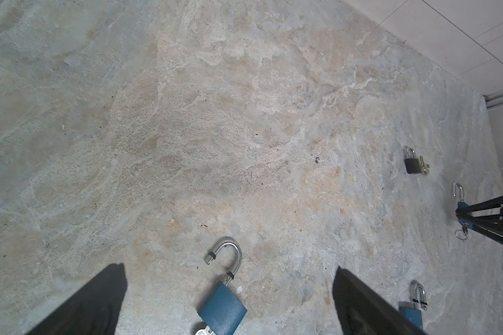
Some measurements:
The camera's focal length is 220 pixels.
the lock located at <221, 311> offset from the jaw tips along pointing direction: 8.5cm
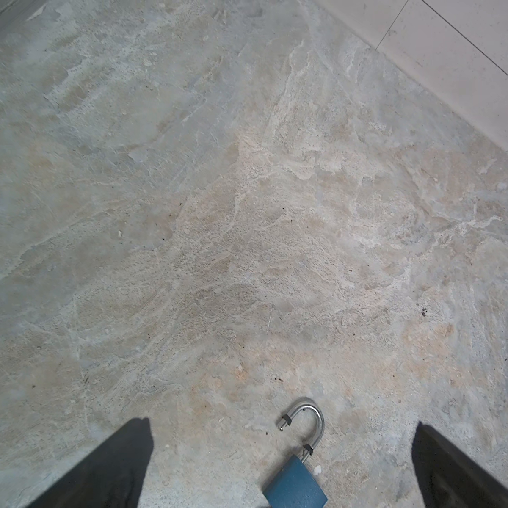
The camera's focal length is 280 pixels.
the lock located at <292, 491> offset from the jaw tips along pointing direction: 7.3cm
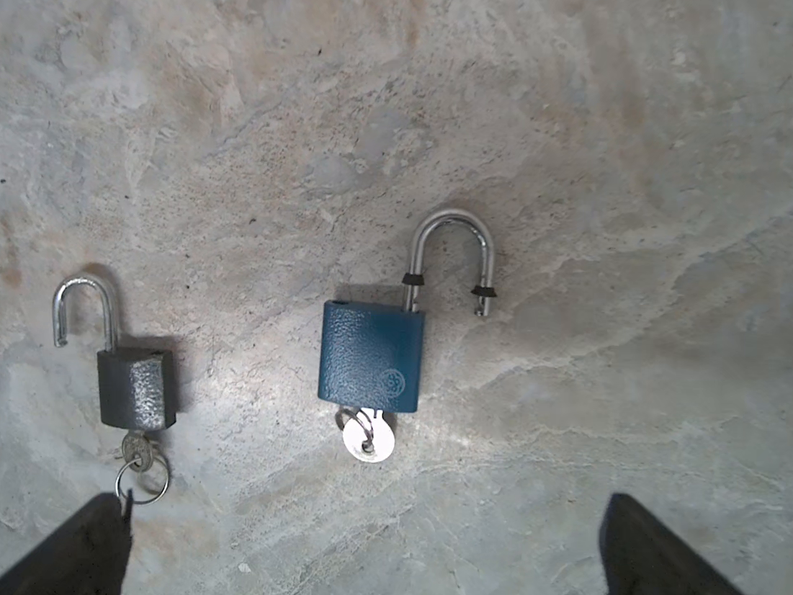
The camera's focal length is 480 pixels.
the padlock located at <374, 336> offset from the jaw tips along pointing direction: 8.3cm
